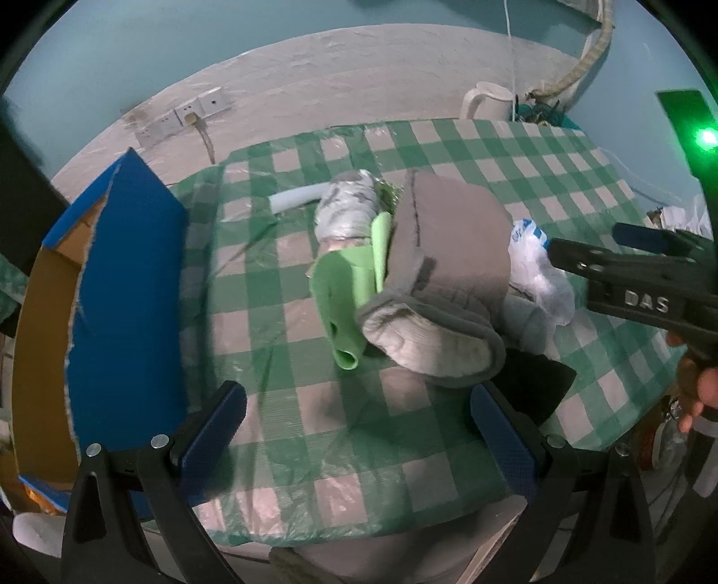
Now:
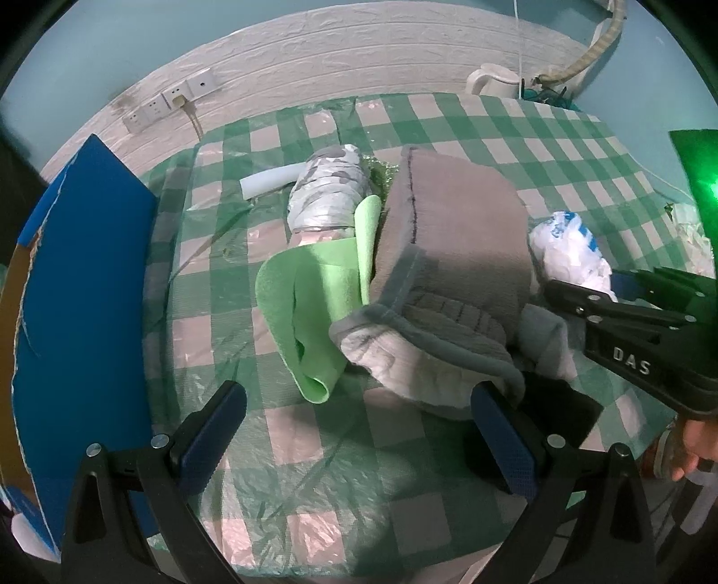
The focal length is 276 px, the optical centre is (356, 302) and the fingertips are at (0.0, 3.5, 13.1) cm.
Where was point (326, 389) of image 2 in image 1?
[354, 359]
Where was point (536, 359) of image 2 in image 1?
[518, 338]
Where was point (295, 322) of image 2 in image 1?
[330, 308]
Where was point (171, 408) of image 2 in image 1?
[209, 389]
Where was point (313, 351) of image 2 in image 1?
[342, 331]
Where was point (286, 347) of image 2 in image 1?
[324, 326]
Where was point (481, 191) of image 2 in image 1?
[472, 207]
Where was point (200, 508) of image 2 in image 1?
[233, 478]
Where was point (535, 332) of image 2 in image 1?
[515, 316]
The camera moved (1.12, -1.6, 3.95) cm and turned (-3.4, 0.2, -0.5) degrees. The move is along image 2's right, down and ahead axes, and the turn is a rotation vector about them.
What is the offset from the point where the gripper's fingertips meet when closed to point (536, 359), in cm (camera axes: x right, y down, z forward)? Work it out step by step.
Same point in image 1: (518, 338)
Lens distortion: too large to triangulate
Depth ≈ 12.4 cm
Right of the camera ≈ 9.7 cm
Down from the camera ≈ 3.1 cm
Offset = (right, down, depth) − fingertips = (9.7, 3.1, 12.4) − (0.0, 3.5, 13.1) = (9.7, -0.4, -0.7) cm
Between the fingers? no
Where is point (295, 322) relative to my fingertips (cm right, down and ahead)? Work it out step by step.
Same point in image 1: (330, 308)
Lens distortion: small
With the camera's turn undone = (330, 308) rotated by (3.4, -0.2, 0.5) degrees = (329, 291)
Disparity in x = 329 − 295 = 34 px
Pixels from centre = 329 − 356 = -27 px
Depth = (focal length × move right − pixels from centre × move ahead) ÷ disparity = (276 × 1.12 − (-27) × 3.95) ÷ 34 = (309.12 − (-106.65)) ÷ 34 = 415.77 ÷ 34 = 12.2 cm
Right of the camera = (x − centre x) × depth ÷ focal length = (295 − 356) × 12.2 ÷ 276 = -2.7 cm
Down from the camera = (y − centre y) × depth ÷ focal length = (322 − 302) × 12.2 ÷ 276 = 0.9 cm
Offset = (right, down, depth) − fingertips = (-2.7, 0.9, 12.2) − (0.0, 3.5, 13.1) = (-2.7, -2.6, -0.9) cm
Between the fingers? no
